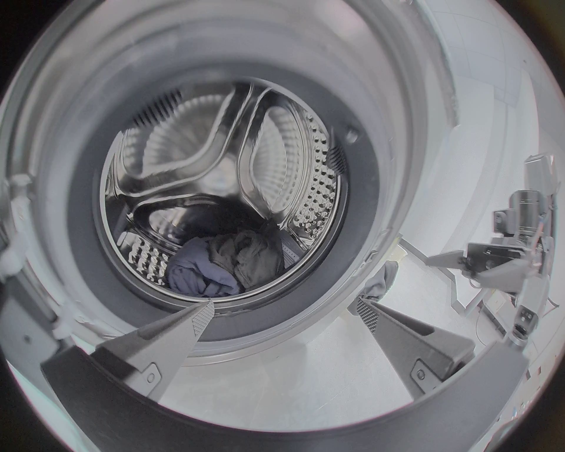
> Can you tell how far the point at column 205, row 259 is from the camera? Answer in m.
about 0.259 meters
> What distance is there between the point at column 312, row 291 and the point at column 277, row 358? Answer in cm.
about 33.6 centimeters
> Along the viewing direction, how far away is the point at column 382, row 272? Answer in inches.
about 17.5 inches
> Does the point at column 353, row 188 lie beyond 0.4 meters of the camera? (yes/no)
no
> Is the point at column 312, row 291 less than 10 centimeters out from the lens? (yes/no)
no
